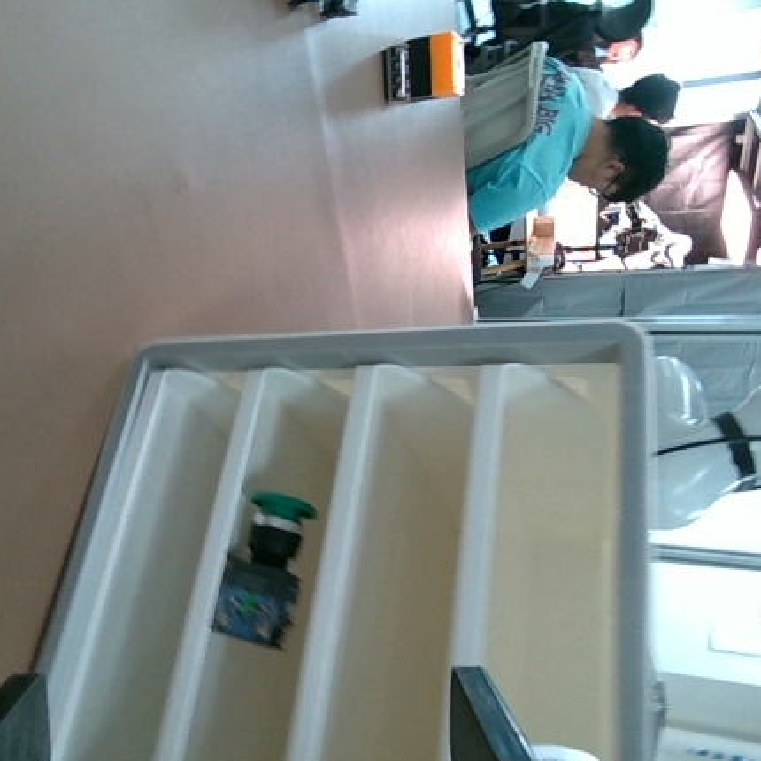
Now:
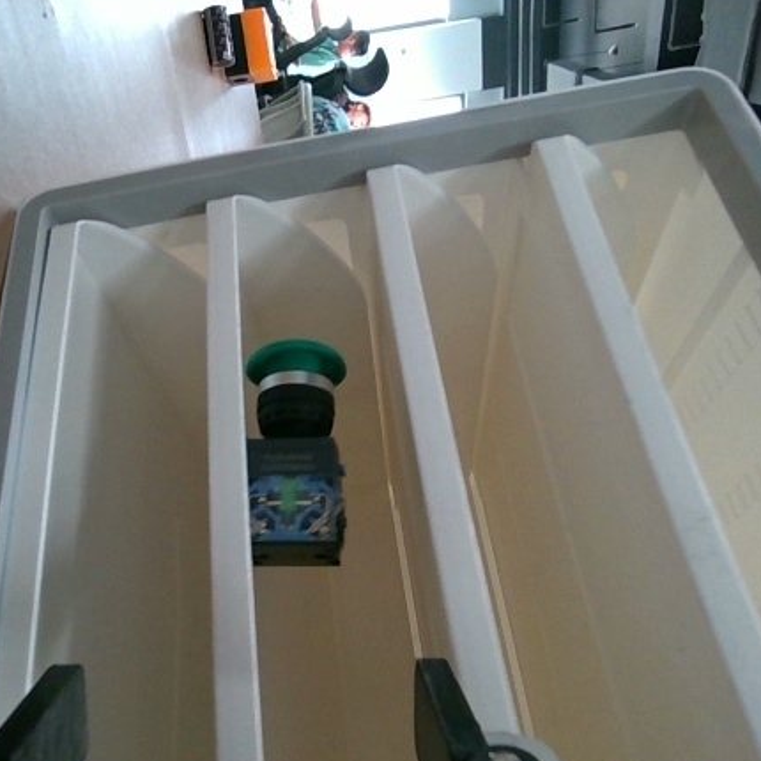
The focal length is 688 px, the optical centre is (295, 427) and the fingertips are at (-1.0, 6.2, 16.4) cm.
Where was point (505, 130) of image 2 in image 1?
[465, 351]
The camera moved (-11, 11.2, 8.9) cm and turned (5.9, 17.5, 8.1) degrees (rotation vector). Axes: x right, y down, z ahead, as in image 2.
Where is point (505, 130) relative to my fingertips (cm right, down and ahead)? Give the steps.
Same point in image 1: (465, 351)
Lens distortion: small
With the camera's turn undone = (465, 351) rotated by (-5.9, -17.5, -8.1) degrees = (245, 416)
Shift in y = 416 − 130 = 286 px
Pixels from centre = 416 − 427 = -11 px
Depth = (focal length × move down − pixels from centre × move ahead) / shift = (688 × 11.2 − (-11) × 8.9) / 286 = (7705.6 − (-97.9)) / 286 = 7803.5 / 286 = 27.3 cm
Right of the camera = (x − centre x) × depth / focal length = (505 − 295) × 27.3 / 688 = 8.3 cm
Down from the camera = (y − centre y) × depth / focal length = (130 − 427) × 27.3 / 688 = -11.8 cm
From the fingertips = (right, down, depth) − fingertips = (8.3, -11.8, 27.3) − (-1.0, 6.2, 16.4) = (9.3, -18.0, 10.9) cm
Between the fingers? no
